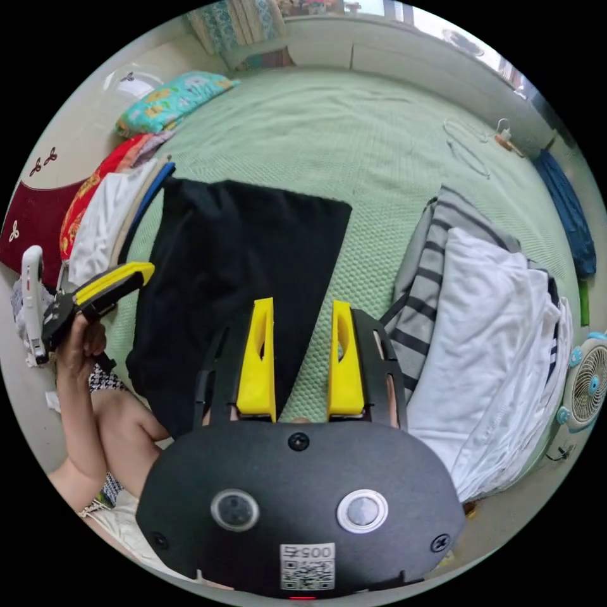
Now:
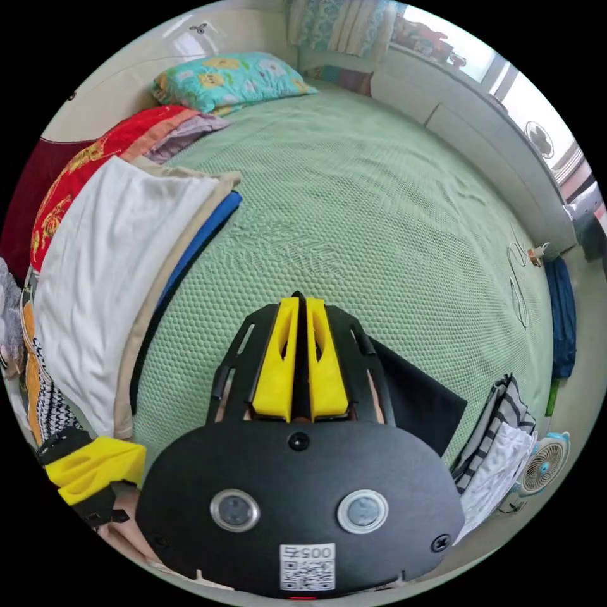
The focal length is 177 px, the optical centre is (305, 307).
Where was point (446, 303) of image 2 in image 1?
[309, 150]
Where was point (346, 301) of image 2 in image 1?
[218, 176]
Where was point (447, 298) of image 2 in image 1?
[310, 147]
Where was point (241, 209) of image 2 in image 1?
[176, 169]
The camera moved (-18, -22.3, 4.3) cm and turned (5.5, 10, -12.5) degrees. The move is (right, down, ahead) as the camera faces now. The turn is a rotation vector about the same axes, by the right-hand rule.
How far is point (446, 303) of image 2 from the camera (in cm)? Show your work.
Same point in image 1: (309, 150)
Lens distortion: too large to triangulate
Depth by eye ≈ 20.2 cm
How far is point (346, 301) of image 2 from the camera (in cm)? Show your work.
Same point in image 1: (218, 176)
Lens distortion: too large to triangulate
Depth by eye ≈ 18.1 cm
